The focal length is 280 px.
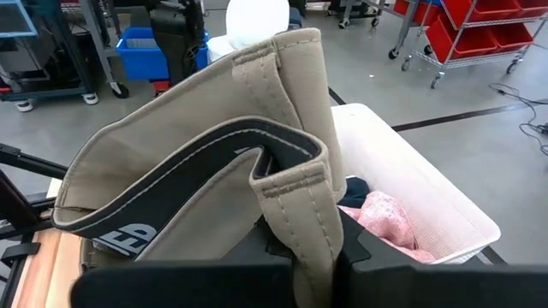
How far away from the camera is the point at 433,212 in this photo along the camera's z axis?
0.476 meters

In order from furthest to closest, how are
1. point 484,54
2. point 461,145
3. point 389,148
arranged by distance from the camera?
point 484,54 → point 461,145 → point 389,148

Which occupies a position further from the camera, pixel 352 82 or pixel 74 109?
pixel 352 82

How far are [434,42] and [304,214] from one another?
11.160 ft

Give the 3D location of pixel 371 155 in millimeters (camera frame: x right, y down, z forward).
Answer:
(216, -1, 620)

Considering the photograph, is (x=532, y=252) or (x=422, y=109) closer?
(x=532, y=252)

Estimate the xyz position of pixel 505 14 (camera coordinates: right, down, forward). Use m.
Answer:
(2.133, -1.303, 2.538)

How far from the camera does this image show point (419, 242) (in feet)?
1.658

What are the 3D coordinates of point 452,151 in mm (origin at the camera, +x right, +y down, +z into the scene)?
(1349, -36, 2088)

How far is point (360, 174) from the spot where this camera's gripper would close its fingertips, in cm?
58.2

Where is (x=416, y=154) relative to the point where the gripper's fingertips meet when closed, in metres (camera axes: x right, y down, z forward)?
(0.249, -0.021, 0.396)

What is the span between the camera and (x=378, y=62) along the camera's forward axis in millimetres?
3235

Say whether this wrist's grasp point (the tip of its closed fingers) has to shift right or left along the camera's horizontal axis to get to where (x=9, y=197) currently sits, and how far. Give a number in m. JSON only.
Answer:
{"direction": "left", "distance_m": 0.509}

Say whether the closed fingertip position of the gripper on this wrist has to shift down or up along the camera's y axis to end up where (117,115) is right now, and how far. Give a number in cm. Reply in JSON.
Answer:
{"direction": "up", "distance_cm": 33.0}

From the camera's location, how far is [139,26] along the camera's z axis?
1.859 metres

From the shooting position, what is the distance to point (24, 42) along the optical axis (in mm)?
1902

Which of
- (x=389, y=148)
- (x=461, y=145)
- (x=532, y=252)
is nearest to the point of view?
(x=389, y=148)

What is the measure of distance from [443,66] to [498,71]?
103.1cm

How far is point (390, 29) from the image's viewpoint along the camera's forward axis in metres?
4.148

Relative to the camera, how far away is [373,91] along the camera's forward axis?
272.8 cm

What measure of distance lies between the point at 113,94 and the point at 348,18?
3510 mm

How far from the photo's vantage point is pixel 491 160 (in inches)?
80.01

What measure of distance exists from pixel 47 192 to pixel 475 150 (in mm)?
2548

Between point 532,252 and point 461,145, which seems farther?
point 461,145

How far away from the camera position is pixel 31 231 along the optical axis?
57.6 centimetres

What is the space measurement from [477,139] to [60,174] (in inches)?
104.98

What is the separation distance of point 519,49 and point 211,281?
403.1 centimetres
